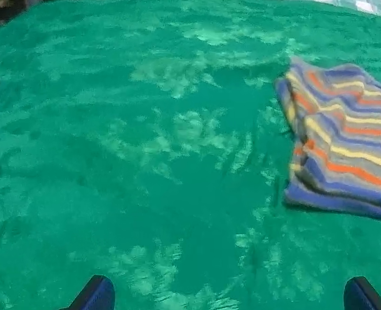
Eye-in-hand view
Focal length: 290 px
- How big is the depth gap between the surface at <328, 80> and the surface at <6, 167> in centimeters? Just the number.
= 10.0
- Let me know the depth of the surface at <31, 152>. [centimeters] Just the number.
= 33.3
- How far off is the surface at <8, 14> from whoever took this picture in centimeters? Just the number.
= 153.1
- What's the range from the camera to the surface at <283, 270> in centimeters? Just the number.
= 21.6
